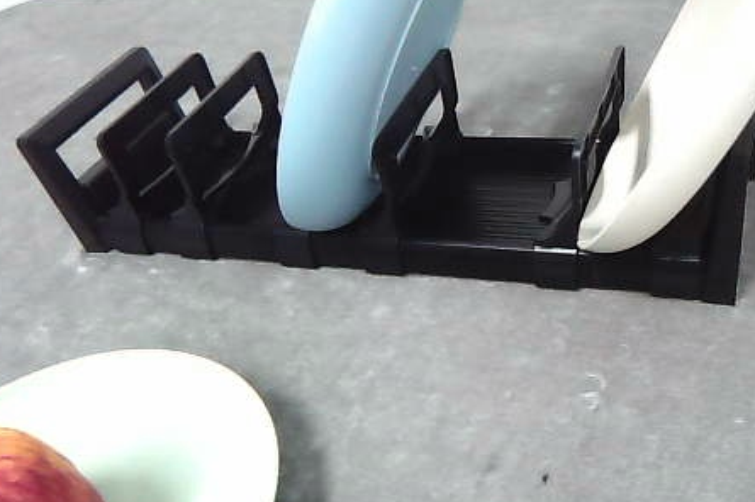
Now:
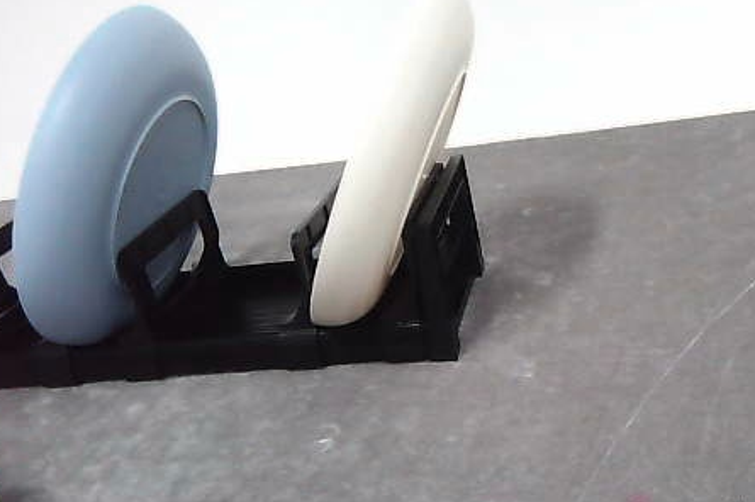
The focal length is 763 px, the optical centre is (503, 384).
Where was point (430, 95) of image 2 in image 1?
out of view
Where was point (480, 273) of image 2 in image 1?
[754, 176]
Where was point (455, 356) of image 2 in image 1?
[732, 300]
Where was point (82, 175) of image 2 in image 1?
[356, 70]
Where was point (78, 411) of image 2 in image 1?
[322, 304]
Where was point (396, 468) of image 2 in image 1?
[677, 450]
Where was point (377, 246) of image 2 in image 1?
[690, 191]
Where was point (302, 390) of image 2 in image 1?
[558, 319]
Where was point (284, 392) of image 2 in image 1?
[537, 318]
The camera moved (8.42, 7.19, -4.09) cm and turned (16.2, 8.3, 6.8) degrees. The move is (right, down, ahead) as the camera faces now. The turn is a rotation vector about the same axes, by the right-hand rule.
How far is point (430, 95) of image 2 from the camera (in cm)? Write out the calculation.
Same point in image 1: out of view, so can't triangulate
Estimated depth: about 34.0 cm
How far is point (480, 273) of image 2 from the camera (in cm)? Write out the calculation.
Same point in image 1: (754, 176)
Lens distortion: small
With the camera's turn undone = (754, 176) rotated by (-16.2, -8.3, -6.8) degrees = (617, 380)
Disparity in x = 617 - 480 = 137 px
Pixels from centre = 617 - 503 = 114 px
Depth = (focal length * move right - pixels from centre * move ahead) / disparity = (763 * 8.42 - 114 * (-4.09)) / 137 = (6424.46 - (-466.26)) / 137 = 6890.72 / 137 = 50.3 cm
